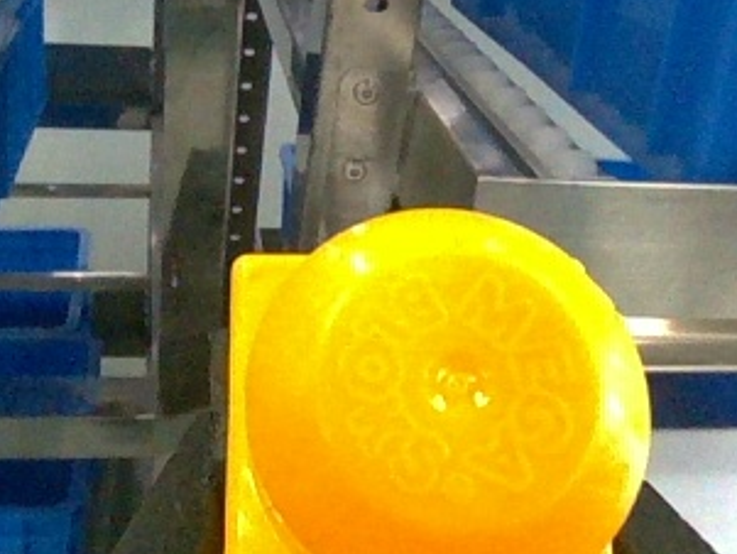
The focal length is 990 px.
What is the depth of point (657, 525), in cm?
7.4
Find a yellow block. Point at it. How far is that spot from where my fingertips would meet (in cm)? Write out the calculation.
Where the fingertips would meet: pixel (377, 452), depth ≈ 10.0 cm
Yellow block: pixel (437, 390), depth ≈ 6.8 cm
Ahead = object depth - fingertip depth = 6.8 - 10.0 = -3.2 cm
Right of the fingertips ≈ 0.1 cm
Down from the fingertips ≈ -1.2 cm
Distance = sqrt(ahead^2 + right^2 + down^2) = sqrt((-3.2)^2 + 0.1^2 + (-1.2)^2) = 3.4 cm
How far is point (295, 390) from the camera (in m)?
0.070
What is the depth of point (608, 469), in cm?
6.8
